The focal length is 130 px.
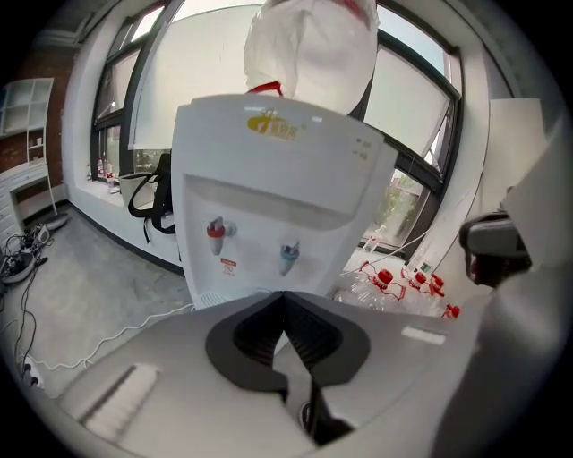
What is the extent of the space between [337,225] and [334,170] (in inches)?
2.80

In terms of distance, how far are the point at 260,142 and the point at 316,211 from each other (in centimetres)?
10.5

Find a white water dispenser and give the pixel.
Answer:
(277, 178)

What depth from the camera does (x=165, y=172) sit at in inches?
20.02

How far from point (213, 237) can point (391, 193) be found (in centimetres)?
113.9

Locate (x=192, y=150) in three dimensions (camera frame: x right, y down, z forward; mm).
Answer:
(-121, -101, 142)

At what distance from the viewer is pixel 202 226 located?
0.201 metres

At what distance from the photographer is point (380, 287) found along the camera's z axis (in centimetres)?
48.1

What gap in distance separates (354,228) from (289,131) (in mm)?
144

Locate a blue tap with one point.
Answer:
(289, 252)

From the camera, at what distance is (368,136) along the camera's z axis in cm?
11.8

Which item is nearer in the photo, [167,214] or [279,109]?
[279,109]

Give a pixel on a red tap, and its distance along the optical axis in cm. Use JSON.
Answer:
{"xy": [215, 232], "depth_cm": 17.8}

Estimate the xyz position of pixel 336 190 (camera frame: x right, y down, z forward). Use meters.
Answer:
(0.060, -0.045, 0.150)

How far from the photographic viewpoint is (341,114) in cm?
11.2

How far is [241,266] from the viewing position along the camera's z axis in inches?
9.27

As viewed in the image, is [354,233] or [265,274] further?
[265,274]

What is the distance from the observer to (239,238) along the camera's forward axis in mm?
204

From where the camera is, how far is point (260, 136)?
130 mm
